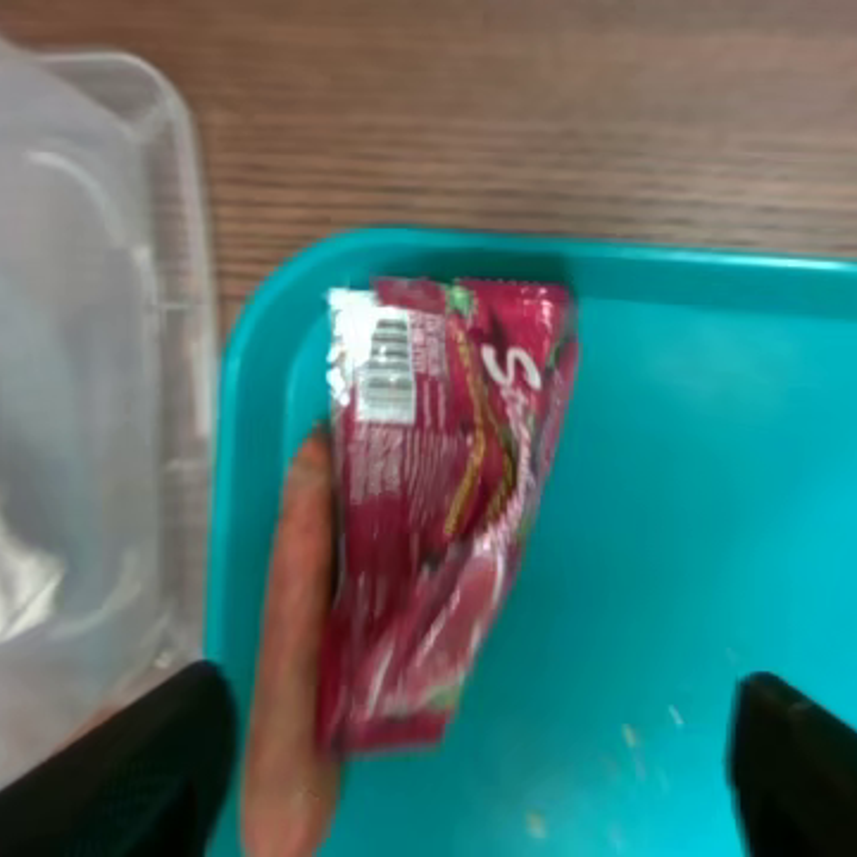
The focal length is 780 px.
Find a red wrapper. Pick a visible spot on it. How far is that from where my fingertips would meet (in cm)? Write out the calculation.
Where the fingertips would meet: pixel (477, 703), depth ≈ 9.5 cm
Red wrapper: pixel (453, 353), depth ≈ 20.2 cm
Ahead = object depth − fingertip depth = 20.2 − 9.5 = 10.7 cm
Right of the fingertips ≈ -0.7 cm
Down from the fingertips ≈ -5.4 cm
Total distance = √(ahead² + right² + down²) = √(10.7² + (-0.7)² + (-5.4)²) = 12.0 cm
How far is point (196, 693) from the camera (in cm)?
8.4
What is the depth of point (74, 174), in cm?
19.8
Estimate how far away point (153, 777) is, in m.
0.074
